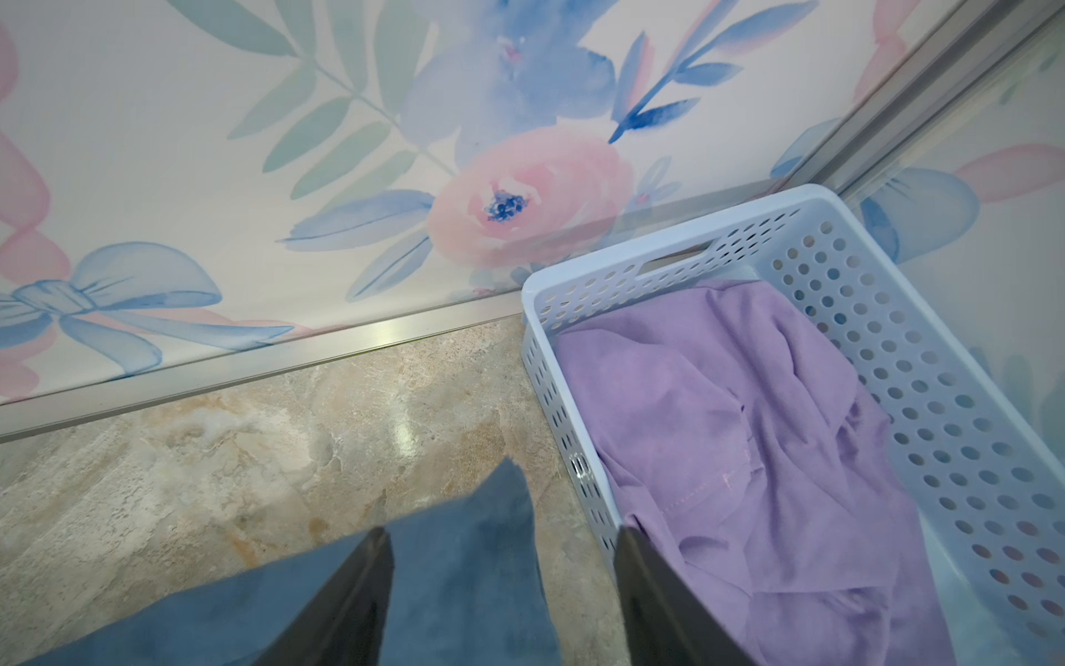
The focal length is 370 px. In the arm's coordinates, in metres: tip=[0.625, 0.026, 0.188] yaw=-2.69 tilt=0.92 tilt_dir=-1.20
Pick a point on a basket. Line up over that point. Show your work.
Basket: pixel (651, 259)
Going straight down, the gripper lands at: (487, 535)
Offset right in the picture ~ 0.103 m
Offset up in the picture ~ 0.158 m
Picture right, in the arm's axes = (cos(yaw), sin(yaw)) = (cos(-2.69), sin(-2.69)) = (-0.900, -0.436)
Picture up, in the arm's axes = (-sin(yaw), cos(yaw)) = (0.436, -0.900)
Move = offset right * picture right + offset up * picture up = 0.103 * (-0.900, -0.436) + 0.158 * (0.436, -0.900) = (-0.024, -0.187) m
Target = tip + move = (0.625, 0.026) + (-0.024, -0.187) = (0.601, -0.161) m
Distance to move = sqrt((-0.024)**2 + (-0.187)**2) = 0.189 m
Lined up already (within 0.02 m)? 0.189 >= 0.02, so no
